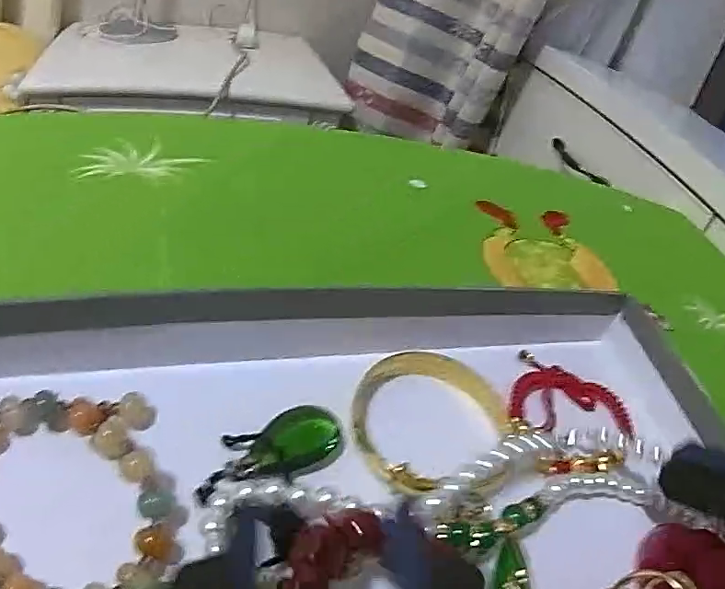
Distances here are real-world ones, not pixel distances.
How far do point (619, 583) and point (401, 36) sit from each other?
0.926m

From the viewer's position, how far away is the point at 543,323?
24.1 centimetres

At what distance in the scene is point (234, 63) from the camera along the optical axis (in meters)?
0.913

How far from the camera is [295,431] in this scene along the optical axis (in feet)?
0.554

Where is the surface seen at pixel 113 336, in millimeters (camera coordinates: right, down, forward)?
(-77, 11, 165)

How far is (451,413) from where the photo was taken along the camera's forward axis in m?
0.200

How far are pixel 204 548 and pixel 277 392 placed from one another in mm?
61

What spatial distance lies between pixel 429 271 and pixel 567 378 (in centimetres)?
8.5

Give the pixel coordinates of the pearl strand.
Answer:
(513, 458)

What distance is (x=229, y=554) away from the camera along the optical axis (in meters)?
0.092

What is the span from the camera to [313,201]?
0.297 m

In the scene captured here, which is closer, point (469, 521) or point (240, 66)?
point (469, 521)

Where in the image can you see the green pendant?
[302, 444]

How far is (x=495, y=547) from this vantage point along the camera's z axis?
0.146m

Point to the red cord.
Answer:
(559,403)

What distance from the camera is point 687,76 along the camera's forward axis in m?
0.875

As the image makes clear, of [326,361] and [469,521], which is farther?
[326,361]

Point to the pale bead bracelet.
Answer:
(63, 500)

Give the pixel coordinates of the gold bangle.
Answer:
(426, 421)

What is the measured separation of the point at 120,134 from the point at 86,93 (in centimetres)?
54.2

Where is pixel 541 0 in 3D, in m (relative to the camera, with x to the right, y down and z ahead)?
(0.250, -0.416, 0.691)
